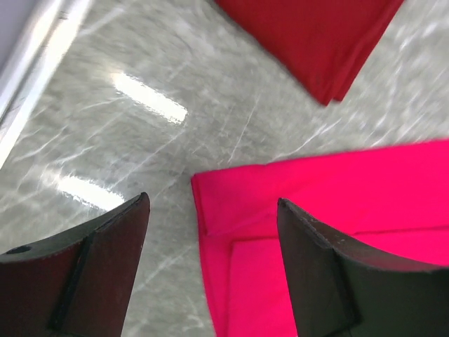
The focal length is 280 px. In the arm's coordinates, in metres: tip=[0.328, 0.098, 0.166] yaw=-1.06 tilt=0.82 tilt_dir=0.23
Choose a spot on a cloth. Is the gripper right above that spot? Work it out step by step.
Cloth: at (323, 38)
Going straight down, the gripper lands at: (178, 173)
Offset right in the image ≈ 0.156 m
Offset up in the image ≈ 0.147 m
Image right, in the arm's axes = (cos(yaw), sin(yaw)) = (cos(-1.06), sin(-1.06)) = (0.489, -0.872)
Image up, in the arm's axes = (-sin(yaw), cos(yaw)) = (0.872, 0.489)
Move = offset right · image right + offset up · image up = 0.156 · (0.489, -0.872) + 0.147 · (0.872, 0.489) = (0.204, -0.064) m
Goal = tip + move = (0.328, 0.098) + (0.204, -0.064) = (0.532, 0.034) m
Length of the move = √(0.204² + (-0.064)²) = 0.214 m
Lined up (within 0.02 m)? 0.214 ≥ 0.02, so no
